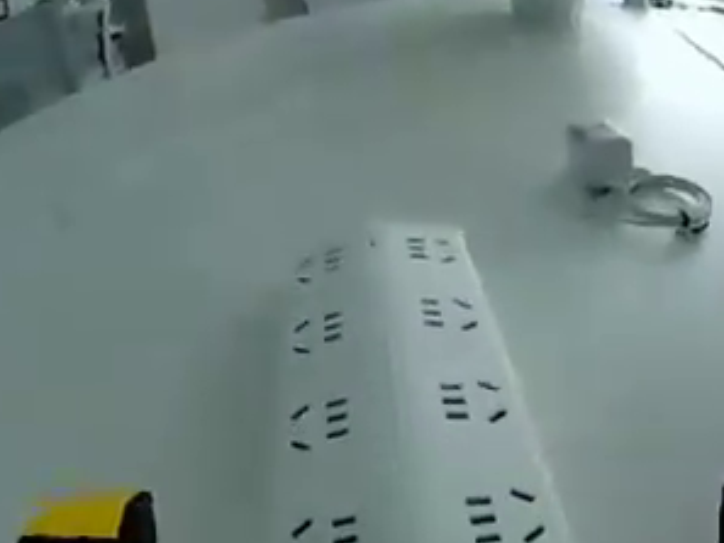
Q1. Which is closer: the surface at x=552, y=364, the surface at x=574, y=500?
A1. Between the surface at x=574, y=500 and the surface at x=552, y=364, the nearer to the camera turns out to be the surface at x=574, y=500.

Q2. The surface at x=42, y=332 and the surface at x=137, y=500: which is further from the camera?
A2. Of the surface at x=42, y=332 and the surface at x=137, y=500, the camera is farther from the surface at x=42, y=332.

Q3. whether the surface at x=74, y=361 is farther from the viewer than the surface at x=45, y=239
Return a boolean.
A3. false

Q4. If I'm looking through this camera, how far away is the surface at x=269, y=239? No need to be exact.
A4. The surface at x=269, y=239 is at a depth of 322 mm.

Q5. Give the 3D distance separating the surface at x=552, y=364 and the surface at x=42, y=332. No need to be exact.
A5. The distance separating the surface at x=552, y=364 and the surface at x=42, y=332 is roughly 290 mm.

